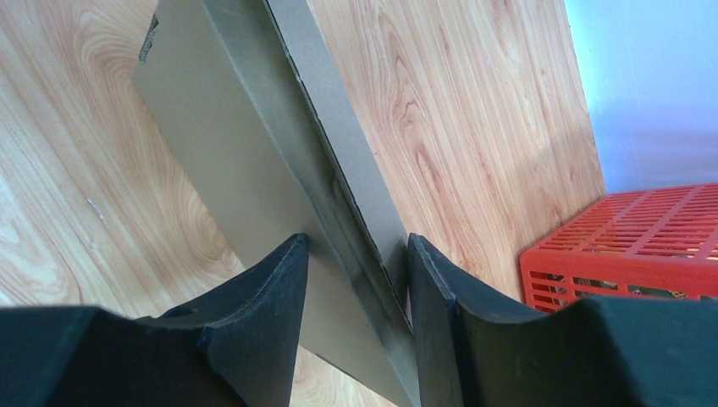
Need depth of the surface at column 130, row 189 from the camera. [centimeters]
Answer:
20.9 cm
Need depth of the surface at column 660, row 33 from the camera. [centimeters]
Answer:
45.5 cm
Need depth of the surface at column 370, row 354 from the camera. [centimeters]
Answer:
15.9 cm
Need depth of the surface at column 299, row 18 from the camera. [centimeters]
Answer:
11.2 cm
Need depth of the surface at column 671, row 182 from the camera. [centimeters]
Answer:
52.3 cm
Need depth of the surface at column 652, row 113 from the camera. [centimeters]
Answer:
50.0 cm
